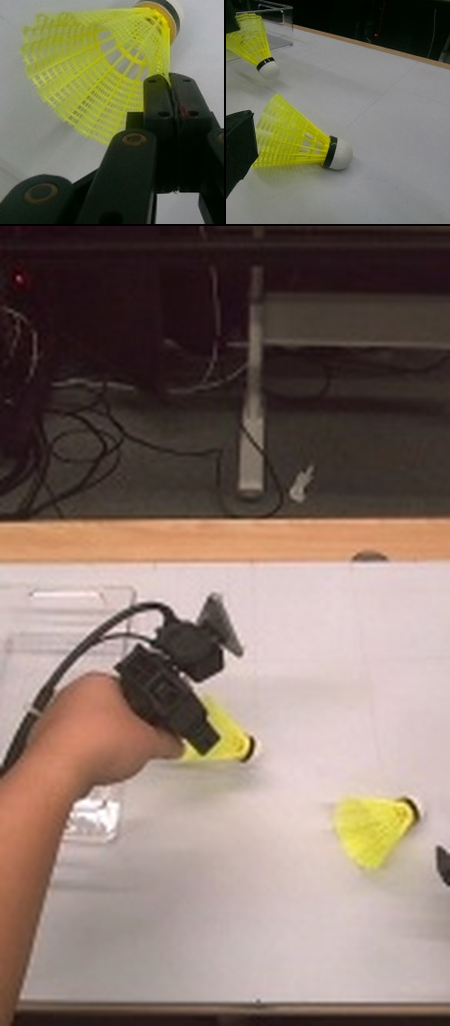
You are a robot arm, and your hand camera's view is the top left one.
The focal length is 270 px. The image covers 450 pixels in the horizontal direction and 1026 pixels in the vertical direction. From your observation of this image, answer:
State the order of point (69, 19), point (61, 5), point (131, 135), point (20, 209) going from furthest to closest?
point (61, 5), point (69, 19), point (131, 135), point (20, 209)

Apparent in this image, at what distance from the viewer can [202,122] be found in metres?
0.083

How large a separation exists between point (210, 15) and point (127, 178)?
0.150m

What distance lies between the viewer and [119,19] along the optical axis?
0.138 meters

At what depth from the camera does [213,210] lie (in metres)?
0.075

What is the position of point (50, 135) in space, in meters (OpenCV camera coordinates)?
(-0.037, 0.014, 0.176)

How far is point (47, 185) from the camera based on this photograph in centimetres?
6.5

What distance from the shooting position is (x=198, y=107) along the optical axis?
0.293 ft

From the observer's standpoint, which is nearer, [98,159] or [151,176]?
[151,176]

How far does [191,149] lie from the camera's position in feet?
0.271

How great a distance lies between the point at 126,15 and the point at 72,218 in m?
0.100

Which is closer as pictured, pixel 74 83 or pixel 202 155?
pixel 202 155

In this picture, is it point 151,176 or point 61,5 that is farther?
point 61,5

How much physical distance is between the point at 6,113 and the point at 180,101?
0.117 metres

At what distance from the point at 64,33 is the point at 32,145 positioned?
72 mm

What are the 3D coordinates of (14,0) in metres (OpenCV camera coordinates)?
(-0.055, -0.064, 0.167)

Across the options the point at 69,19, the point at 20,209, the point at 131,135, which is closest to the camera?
the point at 20,209

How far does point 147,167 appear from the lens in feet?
0.218

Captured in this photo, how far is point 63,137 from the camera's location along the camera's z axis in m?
0.177

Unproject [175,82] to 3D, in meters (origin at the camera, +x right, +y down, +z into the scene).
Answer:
(0.027, -0.012, 0.112)

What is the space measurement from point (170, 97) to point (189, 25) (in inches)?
3.72

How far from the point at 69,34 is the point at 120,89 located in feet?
0.134

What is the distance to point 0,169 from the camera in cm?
17.7
